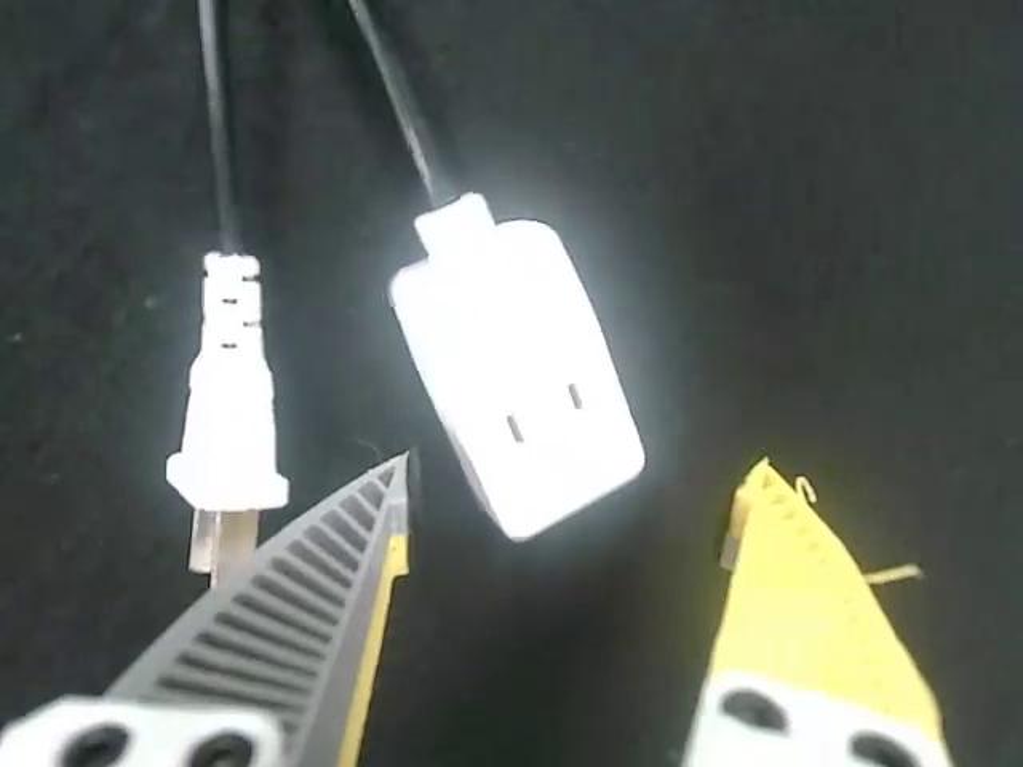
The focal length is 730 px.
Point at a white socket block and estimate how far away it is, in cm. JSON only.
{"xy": [512, 368], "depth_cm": 12.4}
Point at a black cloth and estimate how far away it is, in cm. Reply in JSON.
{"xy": [831, 192], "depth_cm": 15.0}
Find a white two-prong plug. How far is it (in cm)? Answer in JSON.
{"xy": [229, 422], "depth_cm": 11.7}
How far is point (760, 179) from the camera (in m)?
0.145
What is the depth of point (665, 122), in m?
0.137
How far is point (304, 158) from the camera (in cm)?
12.3
